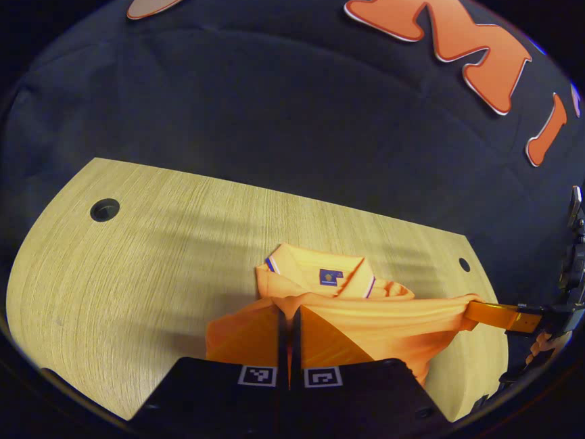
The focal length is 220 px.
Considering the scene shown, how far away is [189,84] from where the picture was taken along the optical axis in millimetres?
260

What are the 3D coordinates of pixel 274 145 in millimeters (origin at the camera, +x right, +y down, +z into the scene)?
(-31, -150, 363)

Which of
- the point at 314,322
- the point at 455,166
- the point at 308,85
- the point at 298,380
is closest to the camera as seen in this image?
the point at 298,380

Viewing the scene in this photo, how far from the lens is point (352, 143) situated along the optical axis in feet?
1.175

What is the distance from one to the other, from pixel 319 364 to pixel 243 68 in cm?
38.2

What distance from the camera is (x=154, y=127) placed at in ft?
1.043

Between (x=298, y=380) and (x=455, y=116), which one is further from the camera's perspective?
(x=455, y=116)

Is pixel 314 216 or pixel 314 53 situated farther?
pixel 314 216

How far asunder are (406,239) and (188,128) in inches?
21.56

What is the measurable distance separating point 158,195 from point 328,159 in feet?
1.092

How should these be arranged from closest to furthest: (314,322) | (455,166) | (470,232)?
(314,322)
(455,166)
(470,232)

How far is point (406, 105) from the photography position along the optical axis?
0.271 m

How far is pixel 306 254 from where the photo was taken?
347 millimetres

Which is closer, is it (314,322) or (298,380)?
(298,380)

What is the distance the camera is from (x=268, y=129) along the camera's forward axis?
337 mm

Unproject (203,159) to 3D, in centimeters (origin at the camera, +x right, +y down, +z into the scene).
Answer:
(-17.7, -13.3, 38.7)

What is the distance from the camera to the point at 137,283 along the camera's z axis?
0.227 meters

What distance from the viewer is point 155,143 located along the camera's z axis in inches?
13.60

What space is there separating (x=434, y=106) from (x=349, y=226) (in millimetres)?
321

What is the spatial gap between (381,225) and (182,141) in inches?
18.85

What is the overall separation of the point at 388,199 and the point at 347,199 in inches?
3.89

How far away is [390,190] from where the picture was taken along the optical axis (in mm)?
435

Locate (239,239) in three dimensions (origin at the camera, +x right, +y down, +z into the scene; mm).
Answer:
(-87, 36, 343)
